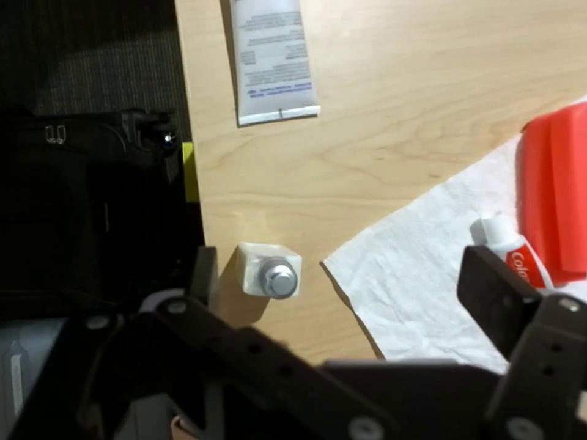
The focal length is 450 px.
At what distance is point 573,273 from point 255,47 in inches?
10.05

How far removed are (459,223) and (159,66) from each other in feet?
2.860

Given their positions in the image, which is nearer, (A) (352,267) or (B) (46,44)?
(A) (352,267)

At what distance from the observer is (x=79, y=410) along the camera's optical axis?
78 millimetres

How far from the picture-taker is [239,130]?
0.286m

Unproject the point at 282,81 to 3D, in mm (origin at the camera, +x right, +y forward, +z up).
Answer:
(-7, 279, 86)

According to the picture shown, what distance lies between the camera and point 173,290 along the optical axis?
864 mm

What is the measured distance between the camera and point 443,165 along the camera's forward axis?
318 millimetres

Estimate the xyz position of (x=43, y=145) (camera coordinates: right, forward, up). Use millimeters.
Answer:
(-432, 743, 128)

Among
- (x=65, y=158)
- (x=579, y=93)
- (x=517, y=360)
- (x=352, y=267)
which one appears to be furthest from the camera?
(x=65, y=158)

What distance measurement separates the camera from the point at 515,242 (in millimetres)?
307

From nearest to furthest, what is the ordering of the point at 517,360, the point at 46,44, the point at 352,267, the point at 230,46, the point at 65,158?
the point at 517,360 < the point at 230,46 < the point at 352,267 < the point at 65,158 < the point at 46,44

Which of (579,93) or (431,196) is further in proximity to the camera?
(579,93)

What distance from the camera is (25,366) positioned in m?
0.767

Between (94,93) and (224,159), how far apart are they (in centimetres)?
83.4

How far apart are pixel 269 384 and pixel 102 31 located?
108.2cm

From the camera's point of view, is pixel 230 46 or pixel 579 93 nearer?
pixel 230 46

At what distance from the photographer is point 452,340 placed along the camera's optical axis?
0.324m

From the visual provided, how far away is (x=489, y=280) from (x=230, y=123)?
189 millimetres

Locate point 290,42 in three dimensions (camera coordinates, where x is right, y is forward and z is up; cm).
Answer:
(-0.2, 27.4, 10.8)

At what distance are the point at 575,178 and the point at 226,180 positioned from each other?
21.9 centimetres

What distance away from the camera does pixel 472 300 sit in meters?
0.157

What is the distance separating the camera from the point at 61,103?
960 millimetres
